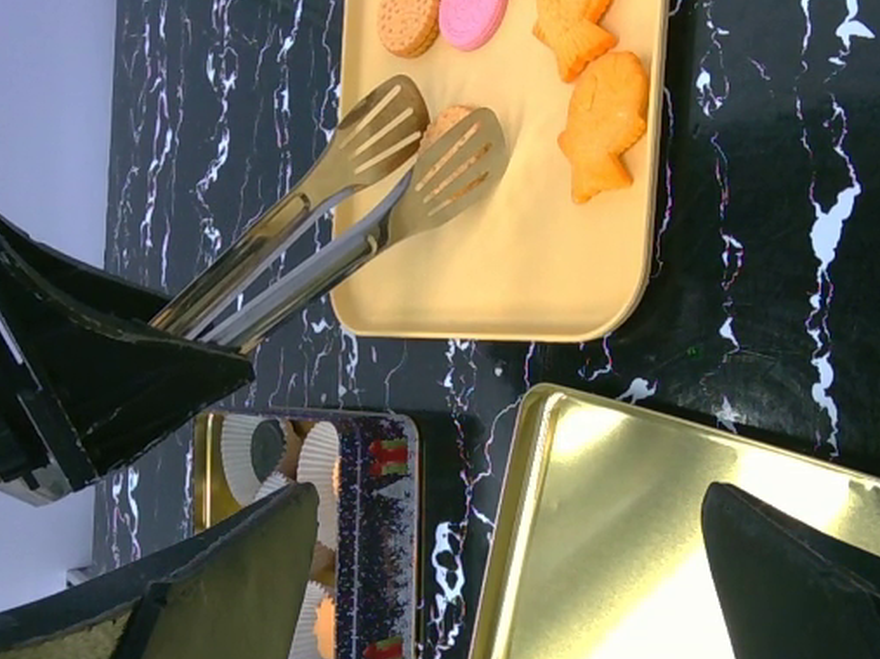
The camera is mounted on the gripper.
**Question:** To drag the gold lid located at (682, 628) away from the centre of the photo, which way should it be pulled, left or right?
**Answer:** right

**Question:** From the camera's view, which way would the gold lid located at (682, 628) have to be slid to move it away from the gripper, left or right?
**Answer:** right

